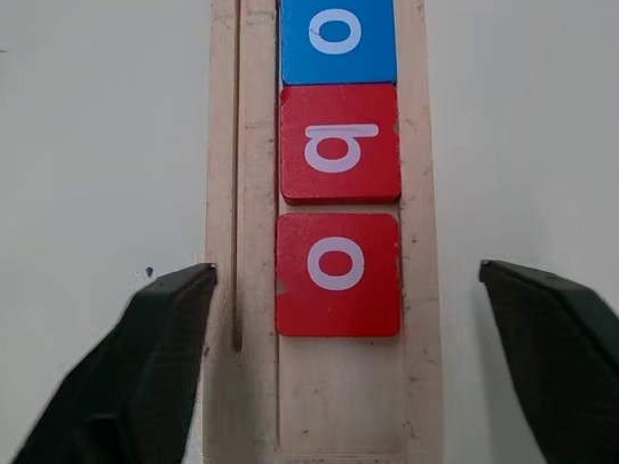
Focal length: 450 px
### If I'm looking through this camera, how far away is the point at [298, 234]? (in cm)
approximately 10.7 centimetres

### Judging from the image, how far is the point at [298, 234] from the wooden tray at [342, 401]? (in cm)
approximately 4.0 centimetres

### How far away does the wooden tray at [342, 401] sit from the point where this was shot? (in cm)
approximately 10.4 centimetres

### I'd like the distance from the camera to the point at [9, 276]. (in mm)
approximately 124 millimetres

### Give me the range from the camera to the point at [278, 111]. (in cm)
approximately 11.6 centimetres

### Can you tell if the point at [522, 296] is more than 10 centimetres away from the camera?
nope

